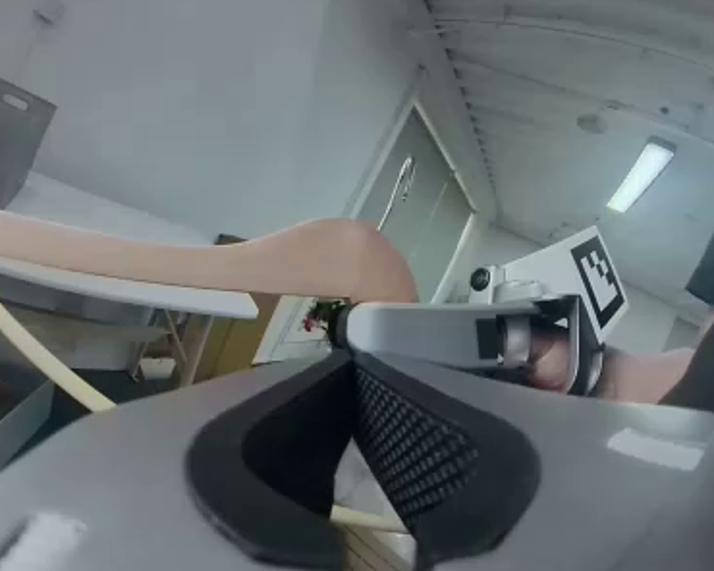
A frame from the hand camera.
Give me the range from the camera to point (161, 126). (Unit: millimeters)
919 mm

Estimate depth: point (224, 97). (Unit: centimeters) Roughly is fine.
104 cm

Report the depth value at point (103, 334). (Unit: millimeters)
740 mm

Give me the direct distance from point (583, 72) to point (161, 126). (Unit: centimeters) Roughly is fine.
250 cm

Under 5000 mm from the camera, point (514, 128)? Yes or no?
Yes

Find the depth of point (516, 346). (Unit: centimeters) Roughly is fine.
15 cm

